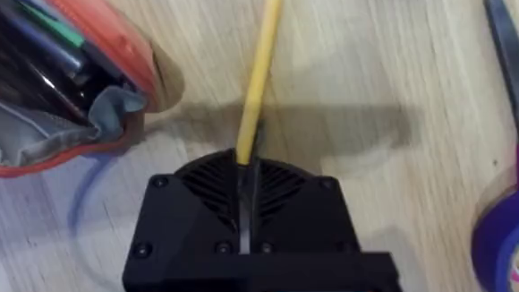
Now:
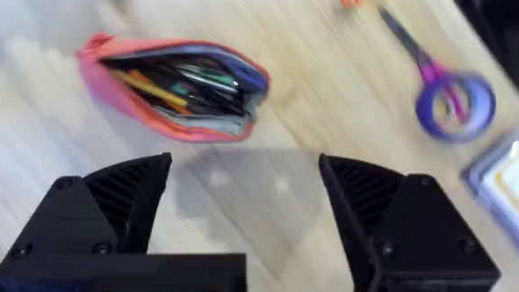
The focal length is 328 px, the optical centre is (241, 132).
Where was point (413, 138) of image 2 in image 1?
[444, 284]
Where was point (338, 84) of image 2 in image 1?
[337, 128]
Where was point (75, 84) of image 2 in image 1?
out of view
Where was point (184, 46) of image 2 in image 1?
out of view
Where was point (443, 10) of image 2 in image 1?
out of view
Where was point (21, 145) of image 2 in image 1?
out of view
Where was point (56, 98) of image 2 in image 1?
out of view
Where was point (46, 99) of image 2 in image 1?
out of view
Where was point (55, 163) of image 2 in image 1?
out of view
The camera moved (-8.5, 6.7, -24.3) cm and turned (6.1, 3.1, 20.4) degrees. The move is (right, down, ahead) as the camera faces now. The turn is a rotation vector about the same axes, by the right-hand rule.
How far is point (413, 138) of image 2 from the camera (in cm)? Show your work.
Match in image 1: (444, 284)
Lens distortion: small
With the camera's turn undone = (444, 284) rotated by (-6.1, -3.1, -20.4) degrees = (475, 242)
Shift in y = 242 − 138 = 104 px
Pixels from centre = 242 − 132 = 110 px
Depth = (focal length × move down − pixels from centre × move ahead) ÷ shift = (328 × 6.7 − 110 × (-24.3)) ÷ 104 = (2197.6 − (-2673)) ÷ 104 = 4870.6 ÷ 104 = 46.8 cm
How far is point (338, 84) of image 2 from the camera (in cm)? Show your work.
Match in image 1: (337, 128)
Lens distortion: small
With the camera's turn undone = (337, 128) rotated by (-6.1, -3.1, -20.4) degrees = (317, 132)
Shift in y = 132 − 84 = 48 px
Pixels from centre = 132 − 132 = 0 px
Depth = (focal length × move down − pixels from centre × move ahead) ÷ shift = (328 × 6.7 − 0 × (-24.3)) ÷ 48 = (2197.6 − 0) ÷ 48 = 2197.6 ÷ 48 = 45.8 cm
